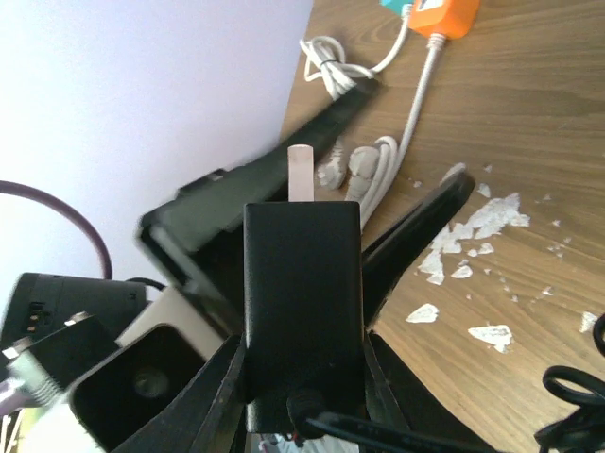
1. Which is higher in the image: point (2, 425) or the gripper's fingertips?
The gripper's fingertips.
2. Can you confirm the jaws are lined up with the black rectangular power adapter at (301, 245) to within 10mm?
No.
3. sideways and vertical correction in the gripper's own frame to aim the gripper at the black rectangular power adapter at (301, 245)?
1mm to the left, 29mm up.
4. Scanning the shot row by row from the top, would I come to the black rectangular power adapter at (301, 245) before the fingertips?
Yes.
